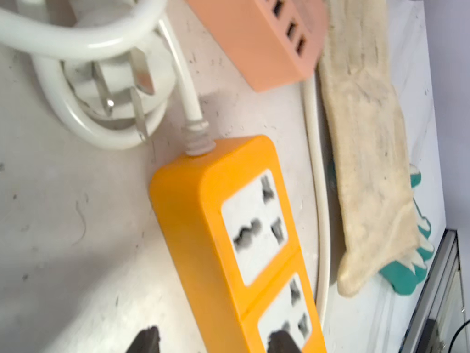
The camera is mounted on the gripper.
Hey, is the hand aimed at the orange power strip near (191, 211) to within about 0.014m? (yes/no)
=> No.
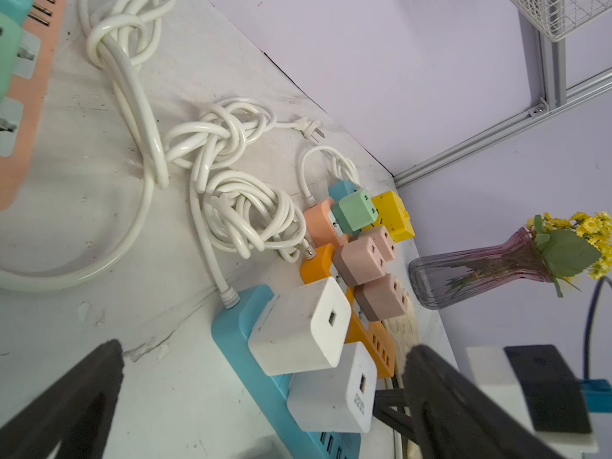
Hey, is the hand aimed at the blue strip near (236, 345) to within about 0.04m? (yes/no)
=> No.
